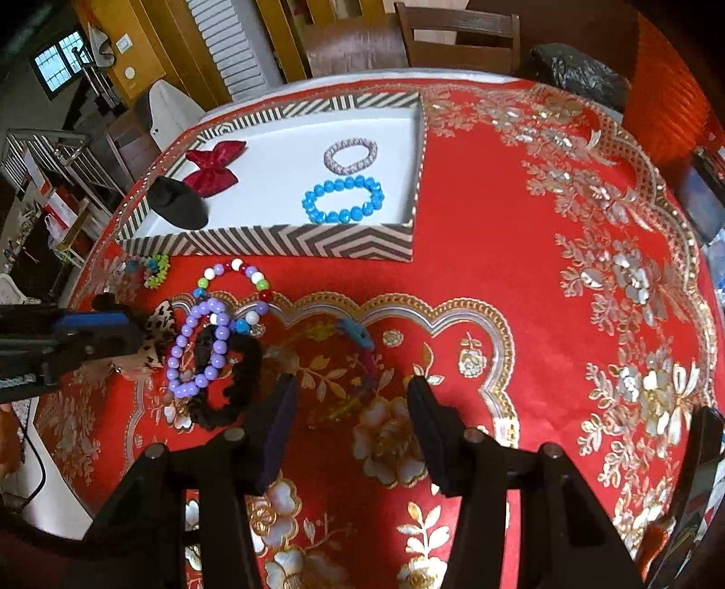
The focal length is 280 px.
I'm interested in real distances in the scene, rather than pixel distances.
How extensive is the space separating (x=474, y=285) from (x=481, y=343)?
0.039m

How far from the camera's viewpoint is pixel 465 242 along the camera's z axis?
0.181m

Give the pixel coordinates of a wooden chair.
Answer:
(458, 36)

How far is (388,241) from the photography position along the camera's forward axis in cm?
16.4

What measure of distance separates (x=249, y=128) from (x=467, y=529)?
0.450 metres

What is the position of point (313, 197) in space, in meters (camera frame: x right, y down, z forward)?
(-0.031, -0.096, 0.223)

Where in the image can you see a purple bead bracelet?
(199, 349)

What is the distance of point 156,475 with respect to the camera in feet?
0.177

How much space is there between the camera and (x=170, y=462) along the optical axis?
6.3cm

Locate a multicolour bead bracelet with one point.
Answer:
(236, 290)

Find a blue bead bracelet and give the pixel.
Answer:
(342, 199)

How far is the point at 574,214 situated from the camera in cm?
17.3

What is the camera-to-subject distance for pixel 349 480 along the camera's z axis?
12.8cm

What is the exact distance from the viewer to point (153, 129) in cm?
67.9

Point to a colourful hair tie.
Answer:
(357, 357)

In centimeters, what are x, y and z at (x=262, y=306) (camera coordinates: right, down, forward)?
(-5.9, -0.2, 18.1)

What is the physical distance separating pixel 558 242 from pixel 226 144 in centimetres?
38.8

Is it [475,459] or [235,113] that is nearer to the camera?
[475,459]

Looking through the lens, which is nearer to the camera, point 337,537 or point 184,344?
point 337,537

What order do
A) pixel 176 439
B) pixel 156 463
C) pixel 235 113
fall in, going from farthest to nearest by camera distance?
pixel 235 113, pixel 176 439, pixel 156 463

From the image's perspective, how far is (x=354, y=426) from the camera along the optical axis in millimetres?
141

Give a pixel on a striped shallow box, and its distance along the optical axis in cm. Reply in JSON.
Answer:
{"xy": [290, 242], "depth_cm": 18.3}

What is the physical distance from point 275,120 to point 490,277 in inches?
13.30
